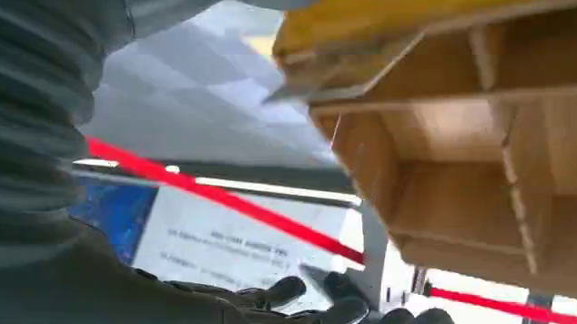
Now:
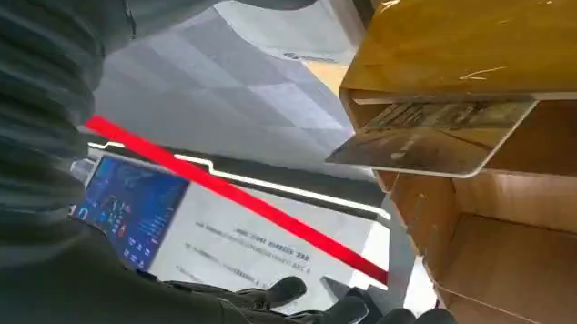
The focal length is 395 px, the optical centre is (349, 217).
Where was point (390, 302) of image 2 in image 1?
[369, 282]
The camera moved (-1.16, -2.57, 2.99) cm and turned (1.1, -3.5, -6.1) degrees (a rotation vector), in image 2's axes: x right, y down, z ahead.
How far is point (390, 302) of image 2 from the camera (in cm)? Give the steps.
Same point in image 1: (369, 282)
Lens distortion: small
Corrected for the turn = (369, 282) rotated by (-1.1, 3.5, 6.1) degrees = (386, 293)
Shift in y = 293 - 302 = -9 px, too small to triangulate
Depth ≈ 125.3 cm
